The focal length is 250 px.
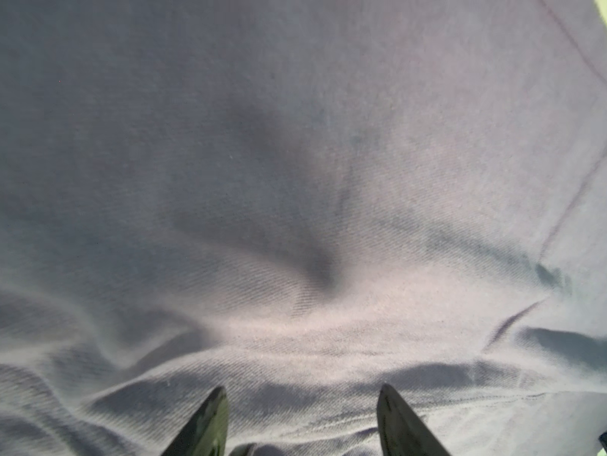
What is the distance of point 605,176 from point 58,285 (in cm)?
29.4

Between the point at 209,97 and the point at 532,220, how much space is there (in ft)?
0.616

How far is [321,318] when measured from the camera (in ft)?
0.414

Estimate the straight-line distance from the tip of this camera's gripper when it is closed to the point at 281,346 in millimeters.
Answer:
34

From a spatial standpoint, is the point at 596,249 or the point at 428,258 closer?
the point at 428,258

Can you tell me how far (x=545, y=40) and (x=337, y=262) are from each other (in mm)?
130

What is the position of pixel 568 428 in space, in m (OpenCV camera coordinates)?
(0.366, 0.258, 0.334)

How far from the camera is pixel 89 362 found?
94 millimetres

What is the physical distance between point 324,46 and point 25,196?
0.330 ft

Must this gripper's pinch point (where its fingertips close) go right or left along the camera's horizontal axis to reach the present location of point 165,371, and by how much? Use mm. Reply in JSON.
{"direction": "left", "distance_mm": 58}

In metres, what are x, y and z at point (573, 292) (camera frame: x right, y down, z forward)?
(0.220, 0.049, 0.205)

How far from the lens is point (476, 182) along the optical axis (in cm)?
13.1

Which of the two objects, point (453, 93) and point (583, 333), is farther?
point (583, 333)

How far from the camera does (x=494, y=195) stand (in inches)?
5.44

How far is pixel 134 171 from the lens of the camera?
8.2 centimetres

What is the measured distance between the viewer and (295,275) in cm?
11.4

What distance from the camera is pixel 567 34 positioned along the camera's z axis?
0.402ft

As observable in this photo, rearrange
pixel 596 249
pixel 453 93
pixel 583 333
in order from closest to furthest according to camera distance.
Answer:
pixel 453 93, pixel 596 249, pixel 583 333

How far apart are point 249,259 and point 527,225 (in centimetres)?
16.8

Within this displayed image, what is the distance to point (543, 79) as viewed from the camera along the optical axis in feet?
0.412

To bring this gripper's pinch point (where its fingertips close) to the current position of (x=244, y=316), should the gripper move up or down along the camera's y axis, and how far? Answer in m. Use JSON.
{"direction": "up", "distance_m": 0.020}

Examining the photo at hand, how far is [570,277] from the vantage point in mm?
196

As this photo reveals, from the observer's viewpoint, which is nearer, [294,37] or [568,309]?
[294,37]

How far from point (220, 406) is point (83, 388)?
6.2 centimetres

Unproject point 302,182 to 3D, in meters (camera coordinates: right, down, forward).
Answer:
(0.000, -0.016, 0.101)

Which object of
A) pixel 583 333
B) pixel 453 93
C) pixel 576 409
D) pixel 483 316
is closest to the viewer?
pixel 453 93

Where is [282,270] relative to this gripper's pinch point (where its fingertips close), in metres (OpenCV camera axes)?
(-0.008, -0.039, 0.020)
